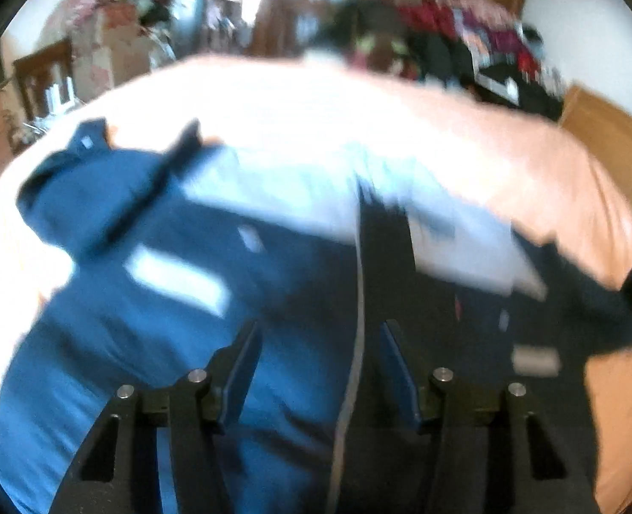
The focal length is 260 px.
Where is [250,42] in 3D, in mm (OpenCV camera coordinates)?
(-546, -1739, 1574)

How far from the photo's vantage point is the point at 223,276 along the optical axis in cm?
20.6

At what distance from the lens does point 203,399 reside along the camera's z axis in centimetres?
6.8

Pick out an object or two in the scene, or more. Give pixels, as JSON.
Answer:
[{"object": "peach-orange bed cover", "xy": [518, 153]}]

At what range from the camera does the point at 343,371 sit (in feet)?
0.577

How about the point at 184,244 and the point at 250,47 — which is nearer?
the point at 184,244

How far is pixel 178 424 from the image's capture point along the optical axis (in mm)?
53

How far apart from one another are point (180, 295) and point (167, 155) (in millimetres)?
173

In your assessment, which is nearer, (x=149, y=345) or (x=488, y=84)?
(x=149, y=345)

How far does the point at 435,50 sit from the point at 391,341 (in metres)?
1.671

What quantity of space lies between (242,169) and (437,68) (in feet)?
4.875

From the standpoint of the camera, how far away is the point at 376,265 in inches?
10.05

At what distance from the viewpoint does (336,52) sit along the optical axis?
4.377 feet

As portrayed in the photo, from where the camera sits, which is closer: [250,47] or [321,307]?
[321,307]

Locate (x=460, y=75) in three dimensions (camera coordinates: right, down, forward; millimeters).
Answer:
(825, -1053, 1085)

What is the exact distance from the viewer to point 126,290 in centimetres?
17.7

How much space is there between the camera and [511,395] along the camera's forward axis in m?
0.058

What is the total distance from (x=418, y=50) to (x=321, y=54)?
63.0 centimetres
